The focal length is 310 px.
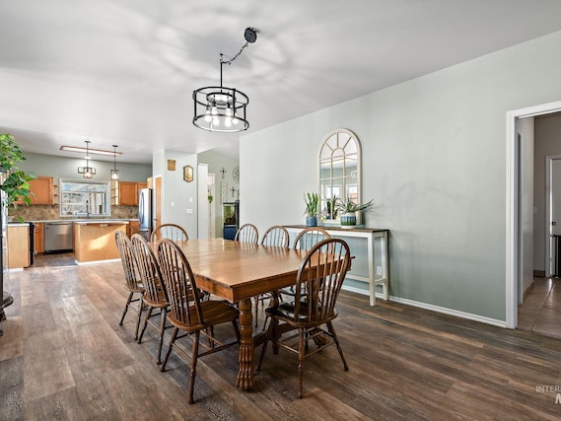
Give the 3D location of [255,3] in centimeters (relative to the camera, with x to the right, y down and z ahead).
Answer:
(-17, -142, 210)

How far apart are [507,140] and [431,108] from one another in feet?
2.67

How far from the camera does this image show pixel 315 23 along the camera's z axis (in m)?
2.32

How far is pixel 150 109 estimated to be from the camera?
440cm

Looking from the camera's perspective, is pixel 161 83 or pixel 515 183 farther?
pixel 161 83

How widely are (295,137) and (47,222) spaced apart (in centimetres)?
664

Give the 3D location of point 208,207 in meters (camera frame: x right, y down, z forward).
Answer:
(-2.06, -0.09, 8.93)

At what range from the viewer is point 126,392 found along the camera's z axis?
1888mm

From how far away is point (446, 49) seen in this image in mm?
2704

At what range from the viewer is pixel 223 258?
8.02 feet

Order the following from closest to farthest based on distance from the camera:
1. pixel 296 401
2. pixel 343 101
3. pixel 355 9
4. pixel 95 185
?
pixel 296 401 → pixel 355 9 → pixel 343 101 → pixel 95 185

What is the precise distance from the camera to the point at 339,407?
169 centimetres

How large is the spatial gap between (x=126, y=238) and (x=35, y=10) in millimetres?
1726

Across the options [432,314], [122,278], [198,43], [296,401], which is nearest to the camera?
[296,401]

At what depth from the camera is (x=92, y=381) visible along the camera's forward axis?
203 cm

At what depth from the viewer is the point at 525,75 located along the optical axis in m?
2.57

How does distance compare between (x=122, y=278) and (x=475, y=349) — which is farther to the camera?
(x=122, y=278)

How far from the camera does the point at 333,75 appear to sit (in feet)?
10.6

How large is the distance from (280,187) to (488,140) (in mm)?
2957

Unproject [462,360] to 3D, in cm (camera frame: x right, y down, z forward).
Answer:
(131, 108, 215)

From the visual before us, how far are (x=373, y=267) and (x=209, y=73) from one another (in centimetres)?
270

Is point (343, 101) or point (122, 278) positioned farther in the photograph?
point (122, 278)

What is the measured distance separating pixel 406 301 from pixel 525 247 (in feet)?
6.10
